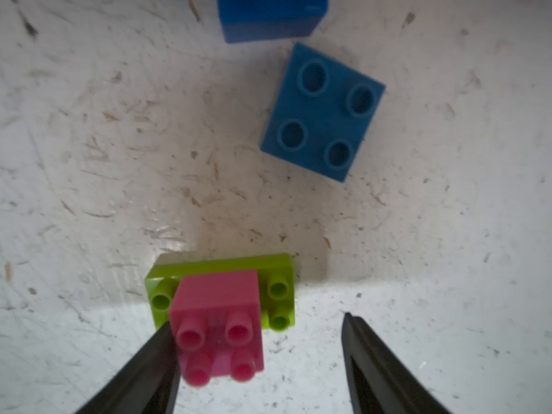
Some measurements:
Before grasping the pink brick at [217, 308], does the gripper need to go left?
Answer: yes
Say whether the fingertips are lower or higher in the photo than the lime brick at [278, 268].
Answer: lower
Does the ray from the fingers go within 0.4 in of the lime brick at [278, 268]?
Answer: no
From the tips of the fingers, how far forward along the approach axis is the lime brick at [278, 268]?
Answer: about 1.4 cm
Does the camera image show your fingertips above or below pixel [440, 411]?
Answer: above
